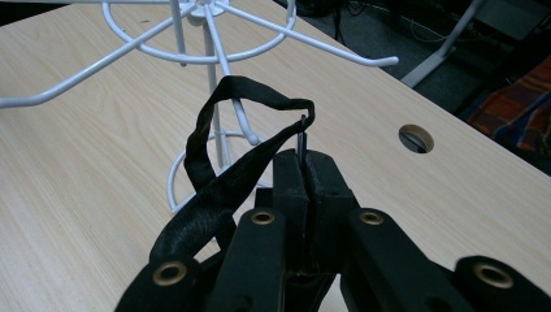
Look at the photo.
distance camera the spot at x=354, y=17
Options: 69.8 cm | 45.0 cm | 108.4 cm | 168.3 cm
168.3 cm
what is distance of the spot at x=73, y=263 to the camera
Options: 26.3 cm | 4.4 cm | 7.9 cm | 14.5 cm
26.3 cm
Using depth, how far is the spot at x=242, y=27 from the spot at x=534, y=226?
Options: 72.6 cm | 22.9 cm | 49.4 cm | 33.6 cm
49.4 cm
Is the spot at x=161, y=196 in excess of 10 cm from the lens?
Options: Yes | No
Yes
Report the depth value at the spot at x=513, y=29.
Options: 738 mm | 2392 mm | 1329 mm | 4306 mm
1329 mm
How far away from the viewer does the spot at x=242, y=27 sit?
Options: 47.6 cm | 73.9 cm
47.6 cm
